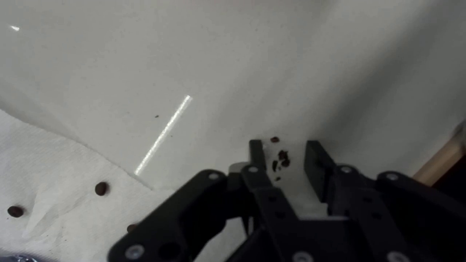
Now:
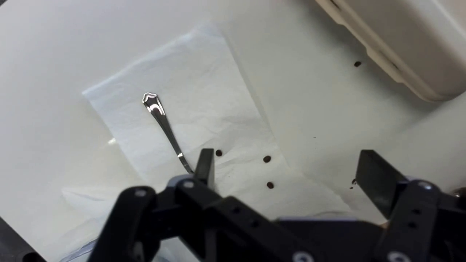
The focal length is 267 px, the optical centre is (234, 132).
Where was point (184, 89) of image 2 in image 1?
out of view
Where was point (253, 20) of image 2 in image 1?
out of view
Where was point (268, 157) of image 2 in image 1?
[103, 184]
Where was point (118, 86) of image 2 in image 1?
out of view
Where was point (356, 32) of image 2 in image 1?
out of view
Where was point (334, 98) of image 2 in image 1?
[140, 29]
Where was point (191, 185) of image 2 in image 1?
on the gripper
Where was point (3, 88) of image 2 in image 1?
out of view
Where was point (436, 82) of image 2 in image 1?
out of view
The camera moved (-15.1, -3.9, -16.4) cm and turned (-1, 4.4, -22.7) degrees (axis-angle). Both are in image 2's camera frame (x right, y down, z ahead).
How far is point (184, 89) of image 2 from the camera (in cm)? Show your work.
In image 1: out of view, so can't triangulate
Estimated depth: about 31.3 cm
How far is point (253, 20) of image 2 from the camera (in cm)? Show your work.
In image 1: out of view, so can't triangulate
Estimated depth: about 28.5 cm
